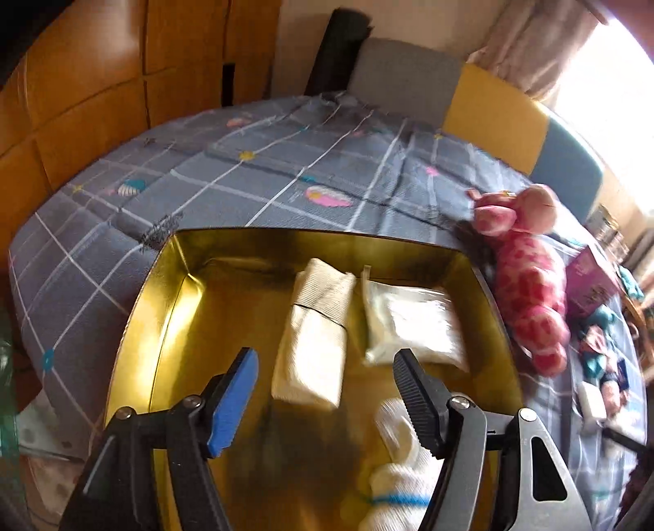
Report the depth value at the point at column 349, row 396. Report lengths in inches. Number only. 6.7
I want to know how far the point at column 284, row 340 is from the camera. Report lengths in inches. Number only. 6.4
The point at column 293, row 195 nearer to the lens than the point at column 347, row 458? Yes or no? no
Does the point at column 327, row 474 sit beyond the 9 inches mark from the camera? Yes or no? no
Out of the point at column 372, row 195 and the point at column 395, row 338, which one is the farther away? point at column 372, row 195
